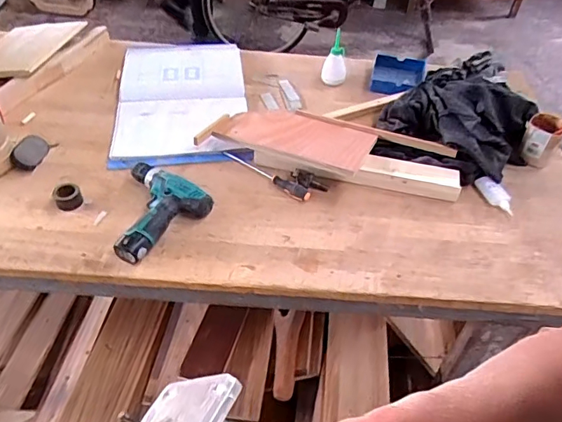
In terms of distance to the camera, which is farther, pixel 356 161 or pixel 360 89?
pixel 360 89

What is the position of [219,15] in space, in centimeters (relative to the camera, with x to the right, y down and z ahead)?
(-32.3, -102.9, 251.0)

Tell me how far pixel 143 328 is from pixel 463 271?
72.1 centimetres

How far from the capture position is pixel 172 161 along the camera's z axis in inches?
38.99

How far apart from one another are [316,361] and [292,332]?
0.087 m

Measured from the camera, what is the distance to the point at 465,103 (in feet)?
3.375

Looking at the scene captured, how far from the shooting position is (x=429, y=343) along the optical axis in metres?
1.330

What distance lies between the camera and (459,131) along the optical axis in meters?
0.983

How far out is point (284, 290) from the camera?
0.807m

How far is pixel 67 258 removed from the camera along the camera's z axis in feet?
2.712

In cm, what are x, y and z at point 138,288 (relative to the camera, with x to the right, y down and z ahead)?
(-24.0, 13.2, 82.4)

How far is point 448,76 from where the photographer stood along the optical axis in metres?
1.179

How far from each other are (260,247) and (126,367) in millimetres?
465

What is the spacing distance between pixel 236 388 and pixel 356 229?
0.635 m

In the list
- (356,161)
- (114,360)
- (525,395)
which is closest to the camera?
(525,395)

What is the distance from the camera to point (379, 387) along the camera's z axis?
1.053 metres

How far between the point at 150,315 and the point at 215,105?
51.5cm

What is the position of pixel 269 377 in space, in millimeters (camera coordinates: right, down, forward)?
(-25, 373, 1071)

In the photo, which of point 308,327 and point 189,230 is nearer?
point 189,230

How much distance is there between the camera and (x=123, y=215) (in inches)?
34.93

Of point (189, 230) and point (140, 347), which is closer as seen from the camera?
point (189, 230)

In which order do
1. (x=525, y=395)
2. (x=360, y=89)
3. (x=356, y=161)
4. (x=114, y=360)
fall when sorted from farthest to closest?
(x=360, y=89) > (x=114, y=360) > (x=356, y=161) > (x=525, y=395)

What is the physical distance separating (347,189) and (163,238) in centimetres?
36.7
